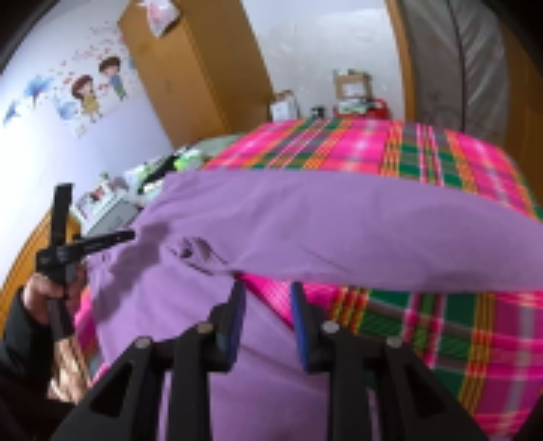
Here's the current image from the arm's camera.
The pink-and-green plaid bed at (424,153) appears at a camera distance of 0.286 m.
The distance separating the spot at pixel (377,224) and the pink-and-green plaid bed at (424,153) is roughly 0.226 m.
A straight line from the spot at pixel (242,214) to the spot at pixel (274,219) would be 0.051 m long.
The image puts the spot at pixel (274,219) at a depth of 0.259 m.
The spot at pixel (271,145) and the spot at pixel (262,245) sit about 0.324 m from each other.
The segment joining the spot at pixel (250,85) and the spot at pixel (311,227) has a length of 1.372 m.
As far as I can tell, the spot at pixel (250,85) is 1.169 m from the camera.
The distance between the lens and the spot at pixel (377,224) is 0.208 m.
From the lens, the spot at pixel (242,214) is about 0.284 m away.
